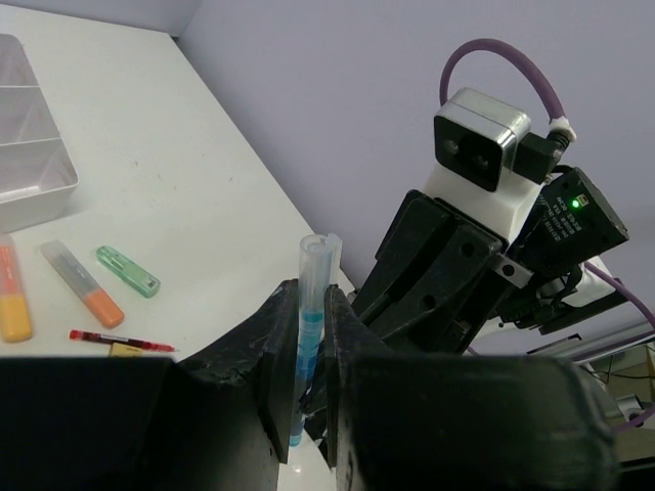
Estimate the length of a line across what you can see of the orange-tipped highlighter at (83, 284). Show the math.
Actual size ≈ 12.1 cm
Edge pixels: (48, 242), (117, 324)
Size in the image = √((117 - 48)² + (324 - 242)²) = 107 px
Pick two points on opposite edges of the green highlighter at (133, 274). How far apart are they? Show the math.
Actual size ≈ 8.6 cm
Edge pixels: (98, 248), (157, 292)
Size in the image = √((157 - 98)² + (292 - 248)²) = 74 px
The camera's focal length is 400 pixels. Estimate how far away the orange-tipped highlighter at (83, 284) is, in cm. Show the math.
Depth = focal length × actual size / size in the image = 400 × 12.1 / 107 = 45.2 cm
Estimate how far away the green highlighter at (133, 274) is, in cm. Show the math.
Depth = focal length × actual size / size in the image = 400 × 8.6 / 74 = 46.5 cm
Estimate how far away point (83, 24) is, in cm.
68.3
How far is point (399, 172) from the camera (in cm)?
77.7
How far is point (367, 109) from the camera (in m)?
0.763
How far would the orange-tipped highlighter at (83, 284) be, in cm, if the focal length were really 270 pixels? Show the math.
Depth = focal length × actual size / size in the image = 270 × 12.1 / 107 = 30.5 cm
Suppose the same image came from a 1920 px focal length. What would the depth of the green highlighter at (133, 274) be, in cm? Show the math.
Depth = focal length × actual size / size in the image = 1920 × 8.6 / 74 = 223.1 cm
